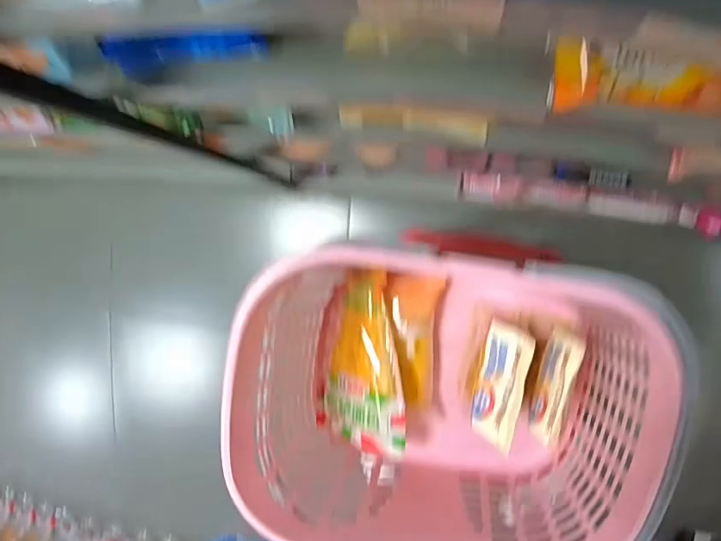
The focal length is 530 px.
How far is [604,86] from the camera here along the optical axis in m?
0.321

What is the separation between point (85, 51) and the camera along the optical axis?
0.387 meters

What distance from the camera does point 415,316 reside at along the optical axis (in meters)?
0.638

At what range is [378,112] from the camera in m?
0.514

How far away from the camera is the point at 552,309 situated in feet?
2.049

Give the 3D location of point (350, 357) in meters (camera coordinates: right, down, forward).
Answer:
(-0.013, 0.104, 0.629)

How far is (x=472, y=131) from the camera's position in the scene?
0.533 m

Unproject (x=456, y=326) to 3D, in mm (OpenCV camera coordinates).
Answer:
(117, 69, 647)

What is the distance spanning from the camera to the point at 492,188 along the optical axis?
2.933 ft

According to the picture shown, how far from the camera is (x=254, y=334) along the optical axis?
457 millimetres

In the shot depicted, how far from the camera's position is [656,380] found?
415 mm

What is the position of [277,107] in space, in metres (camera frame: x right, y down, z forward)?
(-0.084, -0.161, 0.507)
